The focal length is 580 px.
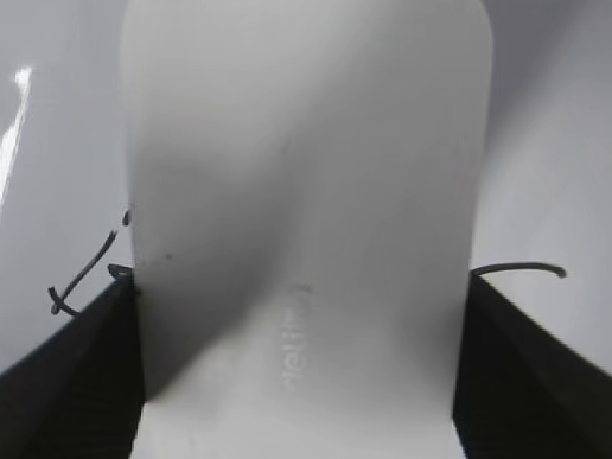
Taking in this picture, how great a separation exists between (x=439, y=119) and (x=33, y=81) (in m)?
0.18

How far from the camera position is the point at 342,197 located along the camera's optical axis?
0.10 meters

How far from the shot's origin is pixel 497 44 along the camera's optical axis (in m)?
0.19

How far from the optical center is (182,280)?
0.364ft

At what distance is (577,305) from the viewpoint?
0.21 metres

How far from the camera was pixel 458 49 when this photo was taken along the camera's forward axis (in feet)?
0.31

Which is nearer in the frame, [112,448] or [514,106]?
[112,448]

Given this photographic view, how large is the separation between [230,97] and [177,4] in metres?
0.02

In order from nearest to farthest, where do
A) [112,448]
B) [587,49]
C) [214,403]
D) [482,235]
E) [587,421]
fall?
[587,421], [112,448], [214,403], [587,49], [482,235]

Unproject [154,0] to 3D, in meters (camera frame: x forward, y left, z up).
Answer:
(0.096, 0.025, 0.039)

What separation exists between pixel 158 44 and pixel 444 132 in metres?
0.05

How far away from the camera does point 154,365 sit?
0.12 metres

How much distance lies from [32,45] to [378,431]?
0.18m

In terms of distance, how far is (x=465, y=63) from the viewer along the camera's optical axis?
3.79 inches

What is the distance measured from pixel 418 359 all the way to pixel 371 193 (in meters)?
0.04

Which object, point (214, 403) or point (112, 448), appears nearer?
point (112, 448)

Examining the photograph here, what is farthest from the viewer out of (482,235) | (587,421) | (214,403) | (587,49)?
(482,235)

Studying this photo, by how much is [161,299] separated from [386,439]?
53 millimetres

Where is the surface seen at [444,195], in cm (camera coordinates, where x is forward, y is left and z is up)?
(10.3, -2.5, 0.6)

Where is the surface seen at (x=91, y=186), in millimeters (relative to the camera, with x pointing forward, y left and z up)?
(230, 85, 17)

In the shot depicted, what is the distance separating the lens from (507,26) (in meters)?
0.18

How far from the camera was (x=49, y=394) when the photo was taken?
7.8cm

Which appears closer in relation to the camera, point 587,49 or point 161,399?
point 161,399
